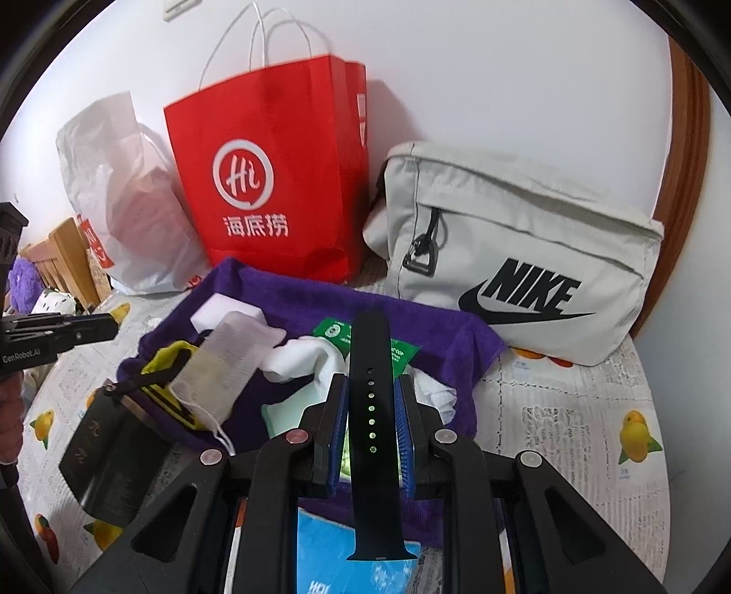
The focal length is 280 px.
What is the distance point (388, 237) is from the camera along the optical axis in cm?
29.0

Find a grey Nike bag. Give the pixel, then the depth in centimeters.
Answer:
(516, 265), 22.4 centimeters

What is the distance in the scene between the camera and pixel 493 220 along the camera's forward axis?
222 mm

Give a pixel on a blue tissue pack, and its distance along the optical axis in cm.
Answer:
(320, 548), 10.7 cm

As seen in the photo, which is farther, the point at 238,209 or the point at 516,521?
the point at 238,209

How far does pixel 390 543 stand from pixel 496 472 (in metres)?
0.056

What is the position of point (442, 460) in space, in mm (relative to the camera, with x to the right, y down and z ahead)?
(20, 43, 71)

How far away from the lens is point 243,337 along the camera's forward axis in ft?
0.774

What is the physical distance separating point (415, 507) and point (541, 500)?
134mm

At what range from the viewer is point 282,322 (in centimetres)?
30.7

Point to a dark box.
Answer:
(110, 462)

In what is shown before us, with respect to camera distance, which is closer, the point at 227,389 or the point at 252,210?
the point at 227,389

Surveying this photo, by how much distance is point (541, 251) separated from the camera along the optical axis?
21.5 cm

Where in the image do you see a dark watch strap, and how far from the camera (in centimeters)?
(370, 366), 12.7 centimeters

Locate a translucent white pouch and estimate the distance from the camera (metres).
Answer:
(219, 366), 0.217 metres

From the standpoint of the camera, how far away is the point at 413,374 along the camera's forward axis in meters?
0.226

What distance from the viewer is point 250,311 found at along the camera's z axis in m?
0.278

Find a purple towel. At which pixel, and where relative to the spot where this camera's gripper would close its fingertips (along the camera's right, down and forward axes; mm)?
[448,347], offset (71, -2, 129)

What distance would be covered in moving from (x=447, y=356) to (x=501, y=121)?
298 millimetres

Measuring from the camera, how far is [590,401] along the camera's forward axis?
0.218 meters

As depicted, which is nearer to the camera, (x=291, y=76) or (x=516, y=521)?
(x=516, y=521)

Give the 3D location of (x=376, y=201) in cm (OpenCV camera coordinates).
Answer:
(0.6, -13.1, 32.1)

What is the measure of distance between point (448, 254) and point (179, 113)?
1.142 ft
